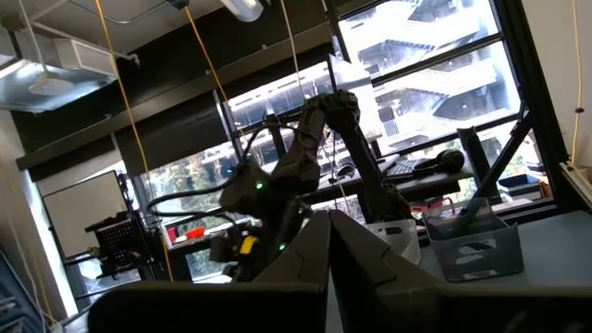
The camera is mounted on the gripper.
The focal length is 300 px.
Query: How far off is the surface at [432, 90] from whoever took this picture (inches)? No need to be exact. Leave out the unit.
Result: 119
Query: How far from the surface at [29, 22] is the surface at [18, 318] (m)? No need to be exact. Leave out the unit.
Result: 3.13
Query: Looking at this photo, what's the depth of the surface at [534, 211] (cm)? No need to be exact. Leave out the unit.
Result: 66
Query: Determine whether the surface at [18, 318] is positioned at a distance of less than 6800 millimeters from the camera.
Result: yes
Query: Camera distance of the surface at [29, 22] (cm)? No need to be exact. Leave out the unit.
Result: 262
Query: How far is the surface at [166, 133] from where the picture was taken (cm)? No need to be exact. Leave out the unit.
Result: 350
